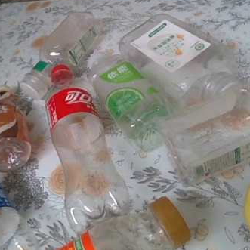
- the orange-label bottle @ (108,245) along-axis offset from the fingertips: 0.084 meters
